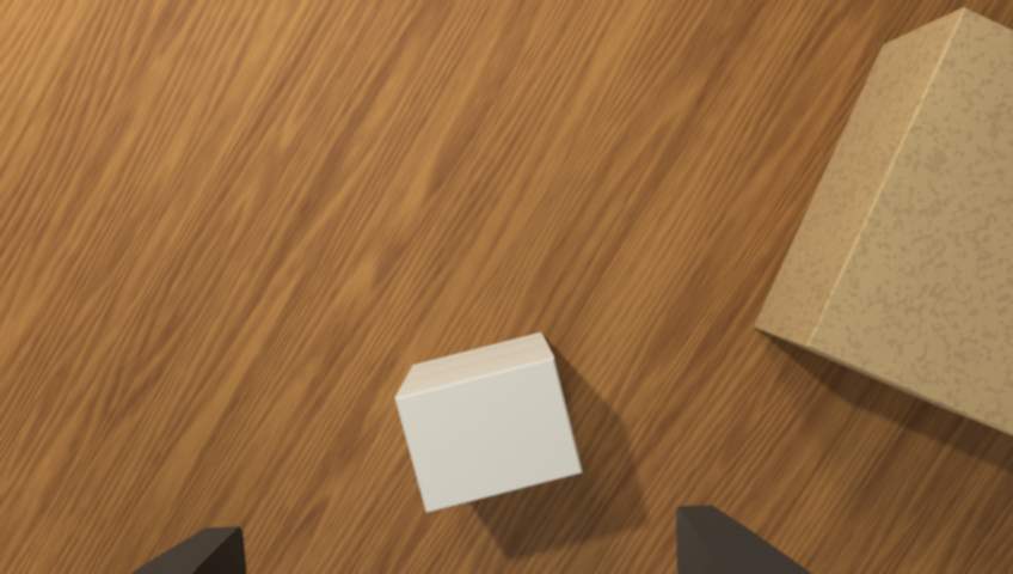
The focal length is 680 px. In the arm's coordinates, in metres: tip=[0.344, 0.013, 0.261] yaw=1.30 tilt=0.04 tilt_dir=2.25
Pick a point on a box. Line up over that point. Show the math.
Box: pixel (486, 422)
Spot straight below the gripper: (478, 338)
Error right in the picture: about 0.002 m
Error up in the picture: about -0.023 m
Picture right, in the arm's axes = (cos(yaw), sin(yaw)) = (cos(1.30), sin(1.30)) = (0.267, 0.964)
Picture up, in the arm's axes = (-sin(yaw), cos(yaw)) = (-0.964, 0.267)
Move = error right * picture right + error up * picture up = 0.002 * (0.267, 0.964) + (-0.023) * (-0.964, 0.267) = (0.023, -0.004) m
Goal = tip + move = (0.344, 0.013) + (0.023, -0.004) = (0.367, 0.009) m
Distance to move = sqrt(0.023^2 + (-0.004)^2) = 0.023 m
Lined up before the move (within 0.02 m)? 0.023 >= 0.02, so no
